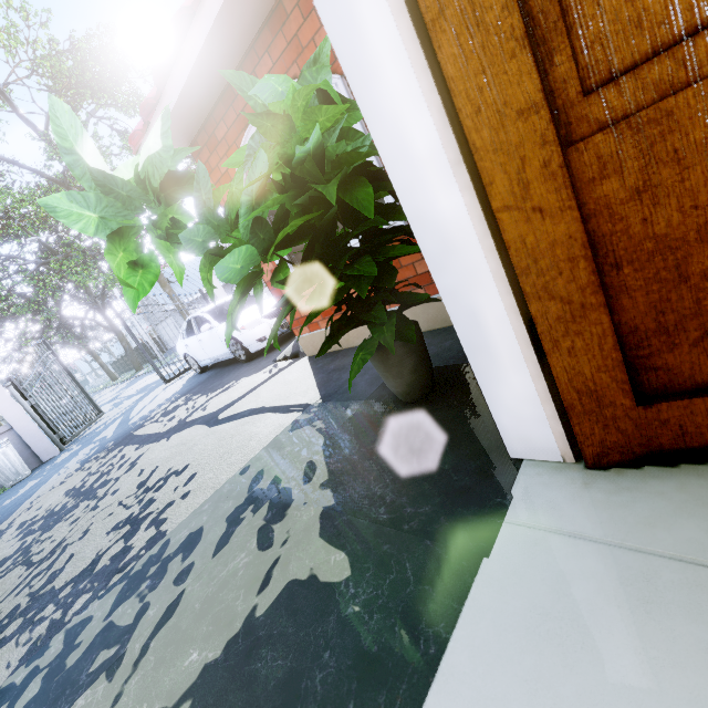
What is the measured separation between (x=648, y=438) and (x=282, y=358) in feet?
18.0

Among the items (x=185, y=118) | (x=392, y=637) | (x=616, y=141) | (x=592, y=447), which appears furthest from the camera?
(x=185, y=118)

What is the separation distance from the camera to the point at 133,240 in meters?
1.63

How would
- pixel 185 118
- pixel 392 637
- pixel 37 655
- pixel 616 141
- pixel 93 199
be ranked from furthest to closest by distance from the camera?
pixel 185 118, pixel 37 655, pixel 93 199, pixel 392 637, pixel 616 141

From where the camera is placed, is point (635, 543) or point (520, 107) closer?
point (520, 107)

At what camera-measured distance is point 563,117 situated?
0.66m

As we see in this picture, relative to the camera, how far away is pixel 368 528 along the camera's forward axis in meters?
1.12

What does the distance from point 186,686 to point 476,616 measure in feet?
2.59

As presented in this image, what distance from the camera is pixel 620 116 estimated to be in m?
0.63

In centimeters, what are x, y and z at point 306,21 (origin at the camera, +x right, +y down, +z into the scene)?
(-38, -268, 286)

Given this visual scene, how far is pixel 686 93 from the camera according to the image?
1.90ft

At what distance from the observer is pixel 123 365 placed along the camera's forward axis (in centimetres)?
4762

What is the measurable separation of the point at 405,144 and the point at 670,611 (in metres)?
1.04

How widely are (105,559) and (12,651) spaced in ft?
1.94

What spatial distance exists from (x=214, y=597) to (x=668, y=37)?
1744mm

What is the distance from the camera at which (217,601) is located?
1.15 m

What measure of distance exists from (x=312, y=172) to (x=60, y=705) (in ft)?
7.28

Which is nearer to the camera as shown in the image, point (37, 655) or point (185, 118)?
point (37, 655)

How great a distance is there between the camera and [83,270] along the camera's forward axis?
1454 centimetres

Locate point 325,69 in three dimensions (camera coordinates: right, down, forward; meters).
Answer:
(-0.14, -1.39, 1.73)

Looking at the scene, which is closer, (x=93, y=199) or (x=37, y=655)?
(x=93, y=199)

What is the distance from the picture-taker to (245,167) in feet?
5.11

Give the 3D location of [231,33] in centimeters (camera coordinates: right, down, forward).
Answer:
(-104, -272, 301)
